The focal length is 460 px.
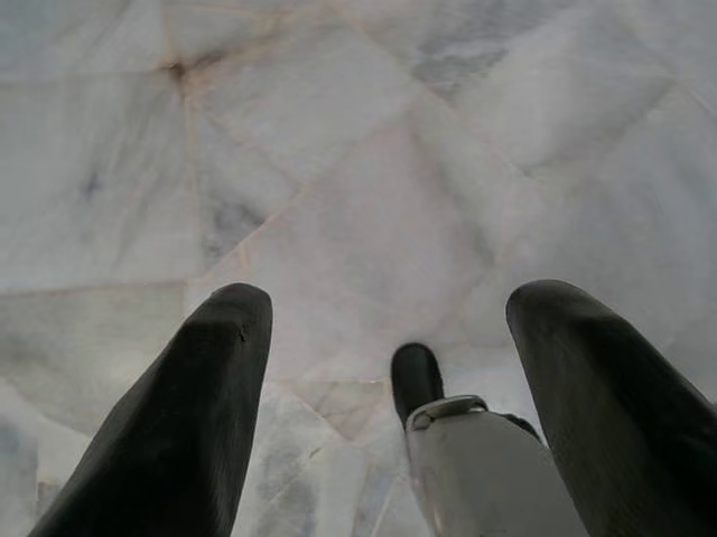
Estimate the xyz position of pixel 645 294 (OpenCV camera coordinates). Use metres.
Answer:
(0.396, 0.036, 0.637)

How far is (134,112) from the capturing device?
0.672m

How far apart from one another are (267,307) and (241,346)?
0.107 ft

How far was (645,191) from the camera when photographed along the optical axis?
0.635m

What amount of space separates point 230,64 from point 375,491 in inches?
25.67

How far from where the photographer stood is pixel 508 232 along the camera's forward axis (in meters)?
0.643

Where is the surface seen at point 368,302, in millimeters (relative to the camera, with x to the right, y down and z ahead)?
(5, 48, 653)

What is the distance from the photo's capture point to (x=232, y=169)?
662 mm

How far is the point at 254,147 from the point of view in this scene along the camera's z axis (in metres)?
0.659

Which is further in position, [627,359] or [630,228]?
[630,228]

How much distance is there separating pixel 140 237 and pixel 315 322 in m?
0.292

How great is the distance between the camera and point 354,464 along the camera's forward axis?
641 millimetres

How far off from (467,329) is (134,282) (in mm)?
491

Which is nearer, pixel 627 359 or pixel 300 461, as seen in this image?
pixel 627 359

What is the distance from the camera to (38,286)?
679 millimetres

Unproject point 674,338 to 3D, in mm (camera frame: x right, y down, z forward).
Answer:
(437, 98, 637)

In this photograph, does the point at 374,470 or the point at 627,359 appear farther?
the point at 374,470

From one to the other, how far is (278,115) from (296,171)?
0.086m

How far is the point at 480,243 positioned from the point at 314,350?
0.922ft

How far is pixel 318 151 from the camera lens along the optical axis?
2.143ft

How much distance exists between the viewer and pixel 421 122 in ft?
2.125
